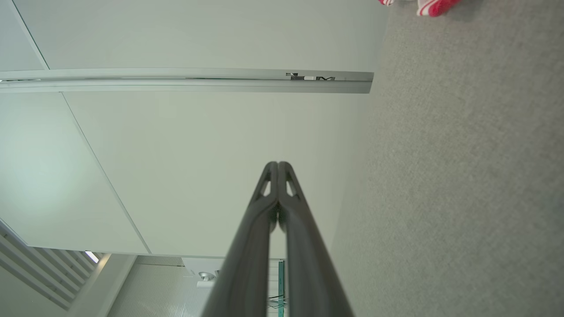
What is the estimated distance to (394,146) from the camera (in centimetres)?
26.2

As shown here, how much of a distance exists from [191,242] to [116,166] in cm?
54.9

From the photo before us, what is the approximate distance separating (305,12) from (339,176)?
0.573 metres

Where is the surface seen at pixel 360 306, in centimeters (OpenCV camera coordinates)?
(13.7, 25.9, 35.9)

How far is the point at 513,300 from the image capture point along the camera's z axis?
0.122 meters

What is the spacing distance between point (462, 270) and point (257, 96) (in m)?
0.619

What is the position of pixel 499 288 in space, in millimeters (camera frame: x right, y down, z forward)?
(144, 88, 131)

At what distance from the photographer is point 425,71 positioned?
20.8 cm

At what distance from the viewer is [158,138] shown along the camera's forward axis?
772 millimetres

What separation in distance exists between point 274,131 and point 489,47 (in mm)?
625

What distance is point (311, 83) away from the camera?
0.651 m

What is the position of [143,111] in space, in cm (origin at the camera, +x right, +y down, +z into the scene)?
(-45.7, -14.6, 71.0)

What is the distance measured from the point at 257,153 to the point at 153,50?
0.446 m

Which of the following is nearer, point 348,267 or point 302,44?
point 348,267

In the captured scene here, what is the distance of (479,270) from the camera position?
0.478ft

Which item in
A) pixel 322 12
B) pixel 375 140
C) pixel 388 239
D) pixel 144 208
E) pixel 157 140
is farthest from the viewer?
pixel 144 208

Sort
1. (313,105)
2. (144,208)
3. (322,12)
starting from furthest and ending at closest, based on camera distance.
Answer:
(144,208) → (313,105) → (322,12)

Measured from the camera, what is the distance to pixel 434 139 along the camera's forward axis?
0.635 ft

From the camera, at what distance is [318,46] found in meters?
0.588

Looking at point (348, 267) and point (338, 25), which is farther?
point (338, 25)

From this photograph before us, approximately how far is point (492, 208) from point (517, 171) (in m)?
0.030

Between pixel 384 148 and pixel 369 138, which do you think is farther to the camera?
pixel 369 138

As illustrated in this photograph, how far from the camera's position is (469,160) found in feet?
0.509
